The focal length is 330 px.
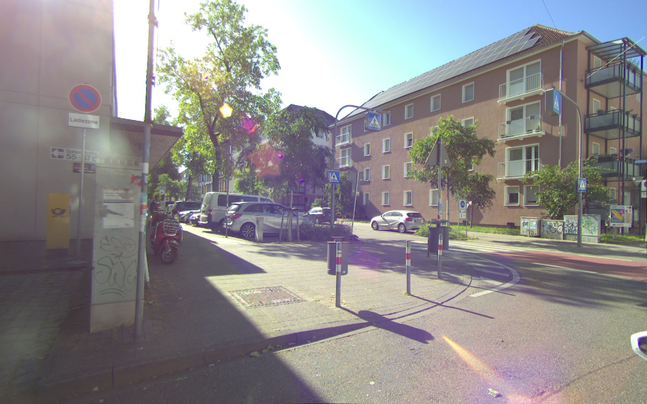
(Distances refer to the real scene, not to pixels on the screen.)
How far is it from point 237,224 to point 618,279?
12.1 metres

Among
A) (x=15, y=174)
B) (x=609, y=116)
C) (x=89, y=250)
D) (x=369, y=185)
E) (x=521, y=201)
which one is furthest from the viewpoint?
(x=369, y=185)

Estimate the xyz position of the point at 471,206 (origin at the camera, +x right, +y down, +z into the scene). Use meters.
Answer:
(11.82, 0.20, 26.94)

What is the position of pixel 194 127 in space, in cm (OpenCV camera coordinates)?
(-987, -556, 2488)

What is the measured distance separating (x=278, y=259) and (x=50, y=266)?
451cm

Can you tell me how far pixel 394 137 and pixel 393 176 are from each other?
156 inches

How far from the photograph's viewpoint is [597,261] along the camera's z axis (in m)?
9.70

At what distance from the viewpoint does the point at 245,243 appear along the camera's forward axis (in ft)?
35.9

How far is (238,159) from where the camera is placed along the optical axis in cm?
1356

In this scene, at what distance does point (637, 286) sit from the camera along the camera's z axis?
6.47 metres

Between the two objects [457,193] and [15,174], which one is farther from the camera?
[457,193]

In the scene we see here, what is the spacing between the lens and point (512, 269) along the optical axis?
7.84 meters

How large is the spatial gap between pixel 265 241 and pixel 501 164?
20762mm

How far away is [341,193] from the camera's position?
38.4 metres

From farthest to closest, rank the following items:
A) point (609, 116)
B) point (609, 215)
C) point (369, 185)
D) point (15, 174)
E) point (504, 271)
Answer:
point (369, 185) > point (609, 116) > point (609, 215) > point (15, 174) > point (504, 271)

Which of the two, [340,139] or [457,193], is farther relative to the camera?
[340,139]

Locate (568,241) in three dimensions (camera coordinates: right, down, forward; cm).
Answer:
(1158, 173, 1586)

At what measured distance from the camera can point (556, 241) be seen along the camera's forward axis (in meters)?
16.2

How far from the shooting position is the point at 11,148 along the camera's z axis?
8.96 m

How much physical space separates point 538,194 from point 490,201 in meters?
4.21

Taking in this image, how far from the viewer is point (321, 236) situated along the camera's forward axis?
45.6 feet

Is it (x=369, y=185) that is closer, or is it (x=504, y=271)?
(x=504, y=271)

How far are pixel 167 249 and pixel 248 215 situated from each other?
7.17 meters
